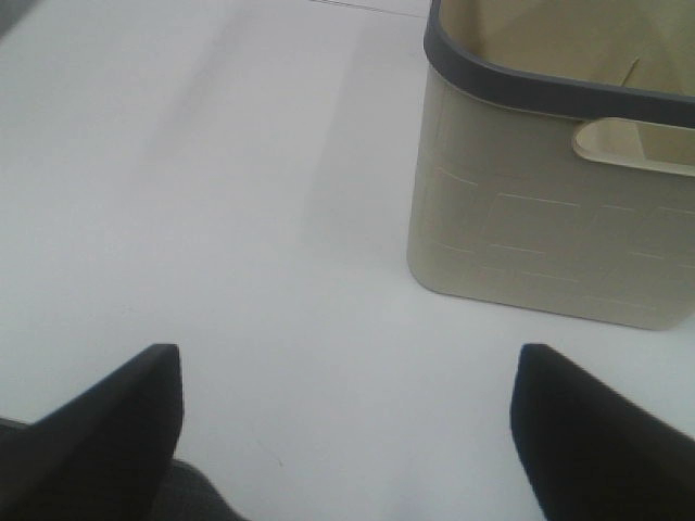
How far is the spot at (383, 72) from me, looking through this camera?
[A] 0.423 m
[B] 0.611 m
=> B
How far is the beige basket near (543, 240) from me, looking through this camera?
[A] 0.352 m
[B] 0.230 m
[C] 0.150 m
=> A
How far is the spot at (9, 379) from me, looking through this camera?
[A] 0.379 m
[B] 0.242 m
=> A
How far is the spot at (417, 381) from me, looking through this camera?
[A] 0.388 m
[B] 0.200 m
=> A
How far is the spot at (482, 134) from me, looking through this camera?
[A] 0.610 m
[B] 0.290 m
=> B
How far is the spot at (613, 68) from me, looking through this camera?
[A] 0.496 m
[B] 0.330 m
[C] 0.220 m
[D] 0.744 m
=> A
